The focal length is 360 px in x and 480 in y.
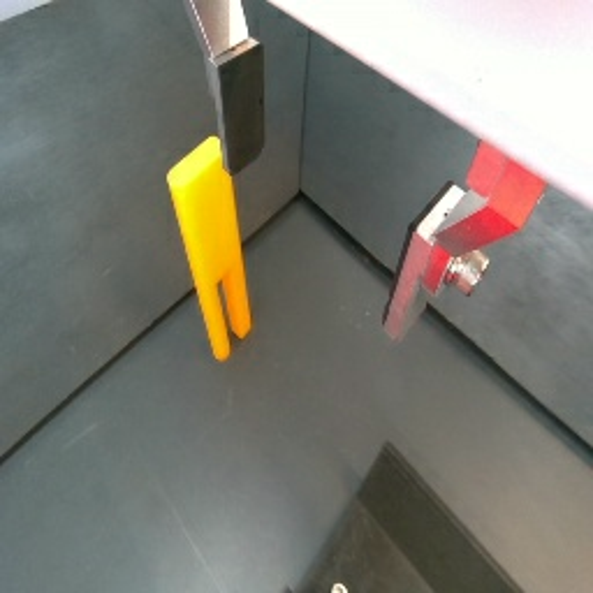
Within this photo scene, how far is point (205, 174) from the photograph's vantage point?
0.216 metres

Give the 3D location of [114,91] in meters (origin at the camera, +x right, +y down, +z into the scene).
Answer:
(-0.152, -0.135, 0.312)

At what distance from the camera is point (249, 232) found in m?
0.382

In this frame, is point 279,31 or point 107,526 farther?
point 279,31

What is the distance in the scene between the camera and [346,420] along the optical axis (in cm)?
30.1

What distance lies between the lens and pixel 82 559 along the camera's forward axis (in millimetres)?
256

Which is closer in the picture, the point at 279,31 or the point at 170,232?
the point at 170,232

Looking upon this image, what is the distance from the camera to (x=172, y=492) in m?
0.277

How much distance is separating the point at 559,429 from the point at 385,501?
0.161 metres

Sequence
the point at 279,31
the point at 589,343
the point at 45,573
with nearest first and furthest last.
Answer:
the point at 45,573 < the point at 589,343 < the point at 279,31

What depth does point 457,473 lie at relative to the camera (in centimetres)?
28.0

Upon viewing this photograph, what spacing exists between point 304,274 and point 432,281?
0.851 feet

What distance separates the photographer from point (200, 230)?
232mm

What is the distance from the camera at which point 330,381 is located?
31.7 centimetres

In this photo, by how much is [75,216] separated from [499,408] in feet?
1.233

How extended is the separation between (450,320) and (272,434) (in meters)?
0.177

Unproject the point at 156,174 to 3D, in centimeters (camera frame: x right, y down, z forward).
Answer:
(-12.3, -8.6, 33.3)

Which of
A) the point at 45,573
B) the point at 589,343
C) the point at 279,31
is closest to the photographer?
the point at 45,573

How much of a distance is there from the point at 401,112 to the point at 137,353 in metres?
0.306

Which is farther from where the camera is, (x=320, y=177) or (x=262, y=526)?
(x=320, y=177)

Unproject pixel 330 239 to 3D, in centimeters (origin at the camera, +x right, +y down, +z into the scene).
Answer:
(4.4, -4.8, 39.2)

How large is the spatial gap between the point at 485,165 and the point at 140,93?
0.315 meters

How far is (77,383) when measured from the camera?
30.6 cm
